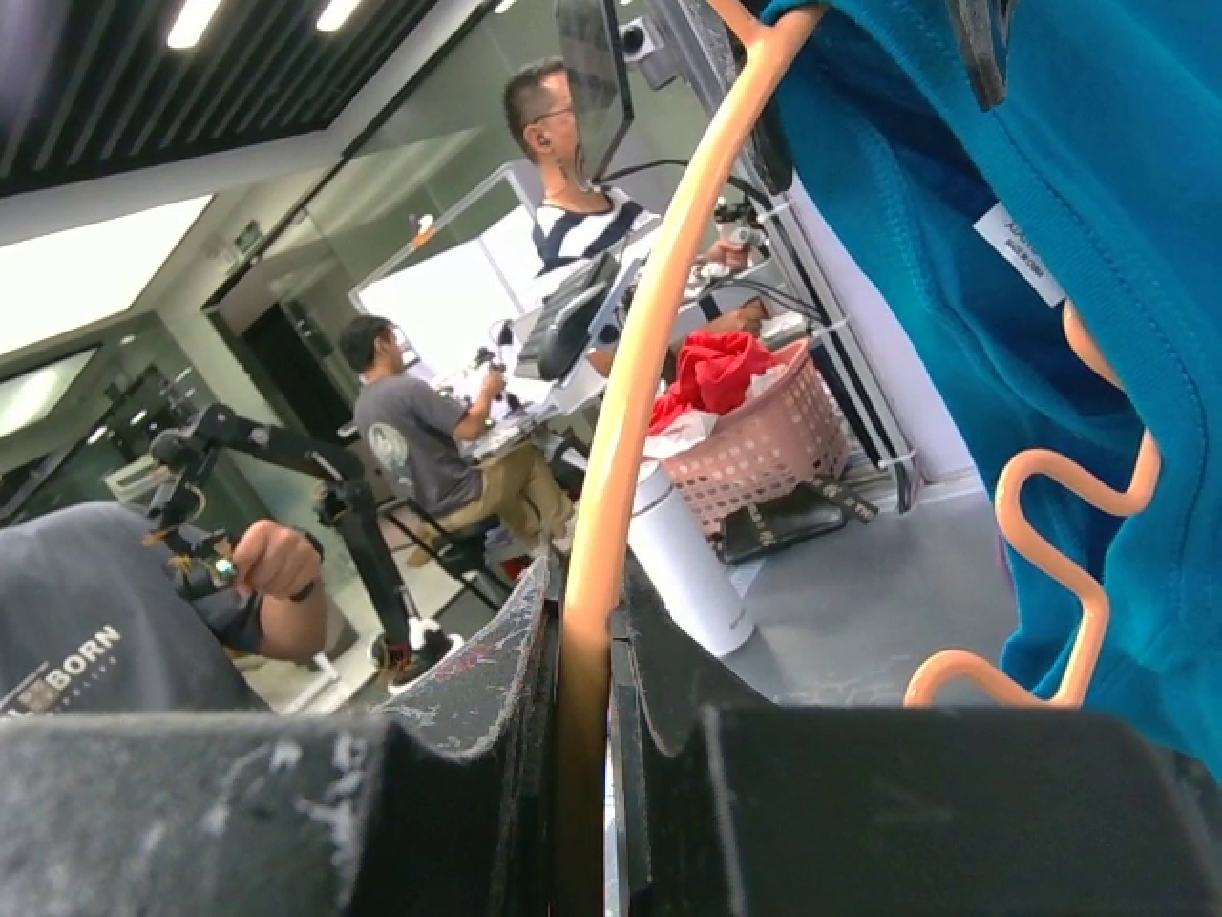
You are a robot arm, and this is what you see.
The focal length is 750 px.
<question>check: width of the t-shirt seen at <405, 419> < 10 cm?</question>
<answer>no</answer>
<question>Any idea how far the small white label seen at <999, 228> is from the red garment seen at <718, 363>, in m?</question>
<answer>around 0.787 m</answer>
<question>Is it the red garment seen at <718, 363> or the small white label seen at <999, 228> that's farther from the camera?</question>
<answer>the red garment</answer>
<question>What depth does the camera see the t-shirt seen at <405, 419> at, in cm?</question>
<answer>around 278.2 cm</answer>
